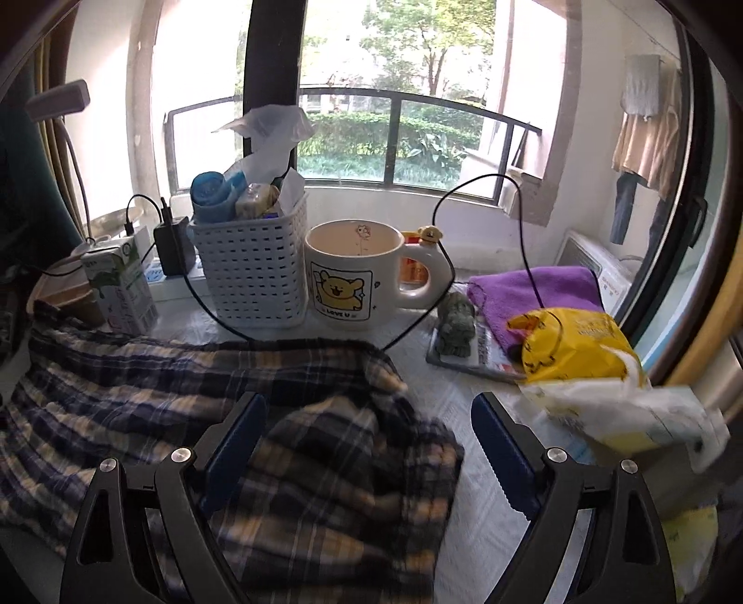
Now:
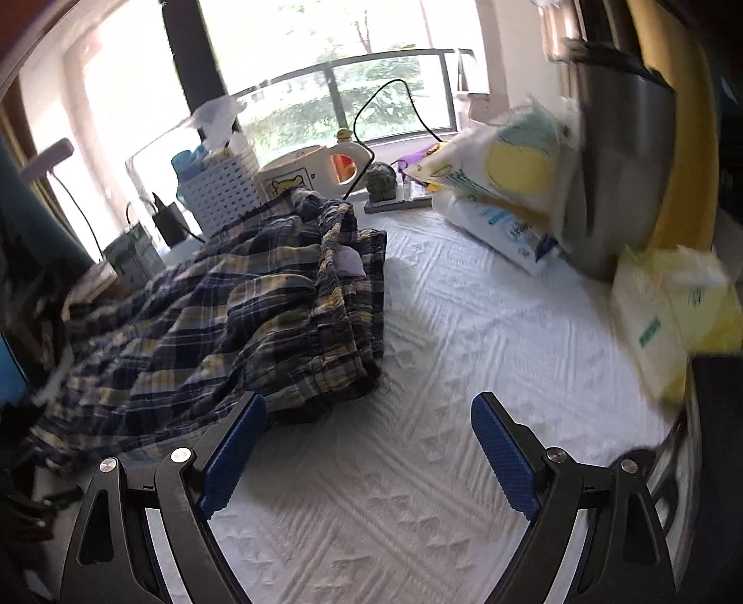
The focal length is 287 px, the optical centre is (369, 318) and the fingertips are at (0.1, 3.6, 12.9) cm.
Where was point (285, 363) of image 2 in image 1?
out of view
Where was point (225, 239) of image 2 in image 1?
[251, 370]
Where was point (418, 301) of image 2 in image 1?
[473, 544]
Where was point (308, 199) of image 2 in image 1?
[399, 406]
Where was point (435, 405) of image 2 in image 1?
out of view
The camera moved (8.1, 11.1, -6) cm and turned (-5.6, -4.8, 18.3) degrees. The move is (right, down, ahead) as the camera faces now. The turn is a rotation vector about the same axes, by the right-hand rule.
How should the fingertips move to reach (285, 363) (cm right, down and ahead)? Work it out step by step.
Same point in image 1: out of view, so can't triangulate
Depth by eye ≈ 13.4 cm
Right of the camera ≈ -4.1 cm
Down from the camera ≈ 2.2 cm
Offset = (right, down, depth) − fingertips = (-4.1, 2.2, 13.4) − (0.1, 3.6, 12.9) = (-4.2, -1.4, 0.5) cm
Would the fingertips close on that exact spot? maybe
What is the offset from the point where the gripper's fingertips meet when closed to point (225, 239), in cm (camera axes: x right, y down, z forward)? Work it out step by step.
Same point in image 1: (251, 370)
Lens distortion: too large to triangulate
Depth by eye ≈ 22.7 cm
Right of the camera ≈ -12.9 cm
Down from the camera ≈ -7.1 cm
Offset = (right, down, depth) − fingertips = (-12.9, -7.1, 22.7) − (0.1, 3.6, 12.9) = (-13.0, -10.7, 9.8) cm
Would the fingertips close on that exact spot? no
